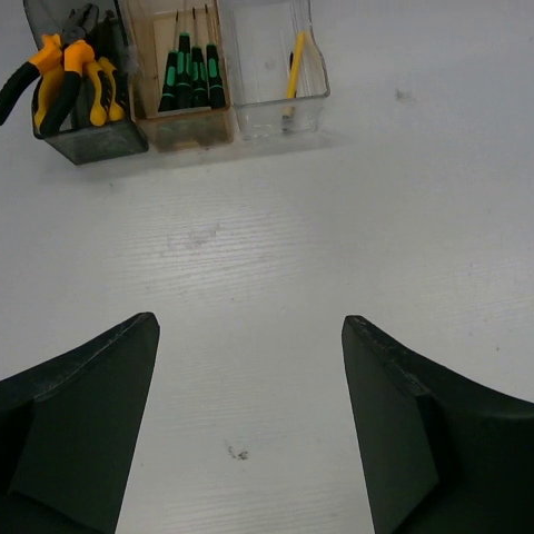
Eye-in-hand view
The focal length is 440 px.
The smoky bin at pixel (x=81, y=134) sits 11.0 inches from the gripper's fingertips.
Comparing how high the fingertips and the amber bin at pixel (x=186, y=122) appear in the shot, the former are lower.
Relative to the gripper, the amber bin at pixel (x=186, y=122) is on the left.
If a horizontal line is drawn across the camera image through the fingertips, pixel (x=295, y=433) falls below it.
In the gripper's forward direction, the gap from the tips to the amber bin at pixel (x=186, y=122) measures 9.7 inches.
